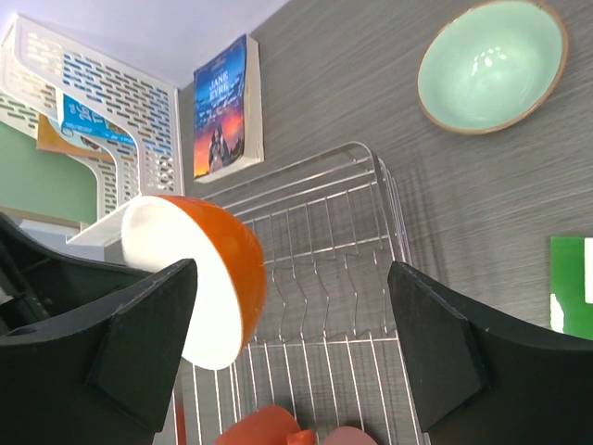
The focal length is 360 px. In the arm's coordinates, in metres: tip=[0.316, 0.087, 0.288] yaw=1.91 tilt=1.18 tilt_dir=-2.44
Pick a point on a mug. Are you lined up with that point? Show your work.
Mug: at (165, 229)
Spot straight below the gripper: (473, 278)
Error right in the image ~ -0.126 m
Error up in the image ~ 0.028 m
Image right, in the arm's axes = (cos(yaw), sin(yaw)) = (cos(1.91), sin(1.91)) = (-0.333, 0.943)
Image up, in the arm's axes = (-sin(yaw), cos(yaw)) = (-0.943, -0.333)
Move = error right * image right + error up * image up = -0.126 * (-0.333, 0.943) + 0.028 * (-0.943, -0.333) = (0.016, -0.128) m
New position = tip + move = (0.316, 0.087) + (0.016, -0.128) = (0.332, -0.041) m
Length of the move = sqrt(0.016**2 + (-0.128)**2) = 0.129 m
Lined up (within 0.02 m)? 0.129 >= 0.02, so no
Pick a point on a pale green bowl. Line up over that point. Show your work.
Pale green bowl: at (495, 62)
Spot straight below the gripper: (473, 278)
Error right in the image ~ 0.041 m
Error up in the image ~ 0.202 m
Image right, in the arm's axes = (cos(yaw), sin(yaw)) = (cos(1.91), sin(1.91)) = (-0.333, 0.943)
Image up, in the arm's axes = (-sin(yaw), cos(yaw)) = (-0.943, -0.333)
Move = error right * image right + error up * image up = 0.041 * (-0.333, 0.943) + 0.202 * (-0.943, -0.333) = (-0.204, -0.029) m
New position = tip + move = (0.316, 0.087) + (-0.204, -0.029) = (0.112, 0.058) m
Length of the move = sqrt((-0.204)**2 + (-0.029)**2) = 0.206 m
Already lined up (within 0.02 m)? 0.206 >= 0.02, so no
